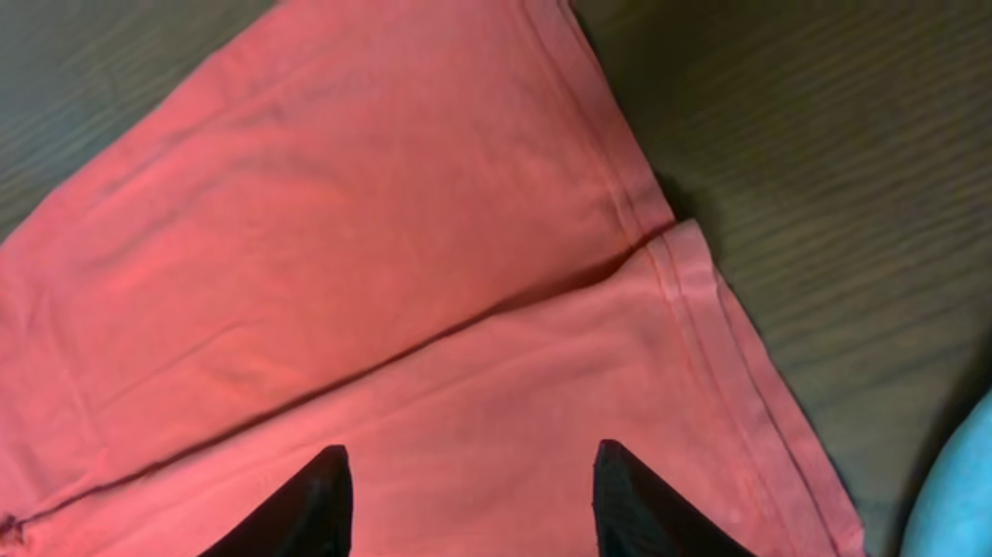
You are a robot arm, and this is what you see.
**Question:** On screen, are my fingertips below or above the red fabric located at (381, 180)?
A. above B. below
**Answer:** B

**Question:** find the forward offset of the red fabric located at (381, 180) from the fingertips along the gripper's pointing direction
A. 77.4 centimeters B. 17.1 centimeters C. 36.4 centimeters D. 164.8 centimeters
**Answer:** B

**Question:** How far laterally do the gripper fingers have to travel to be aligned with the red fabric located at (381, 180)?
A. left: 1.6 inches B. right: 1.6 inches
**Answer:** A

